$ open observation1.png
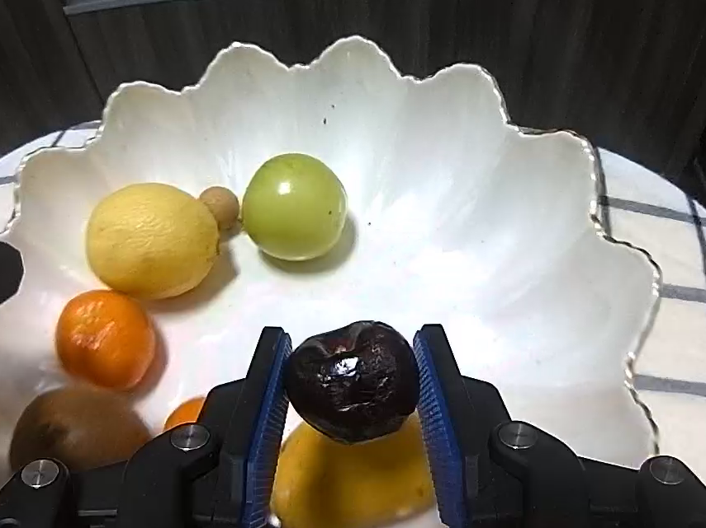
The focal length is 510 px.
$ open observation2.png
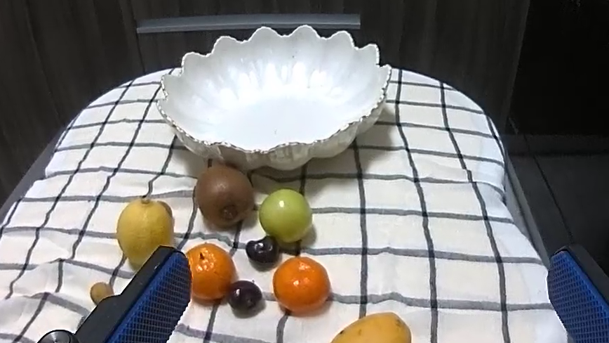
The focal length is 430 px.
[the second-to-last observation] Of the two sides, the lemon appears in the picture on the left.
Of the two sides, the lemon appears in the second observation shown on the left.
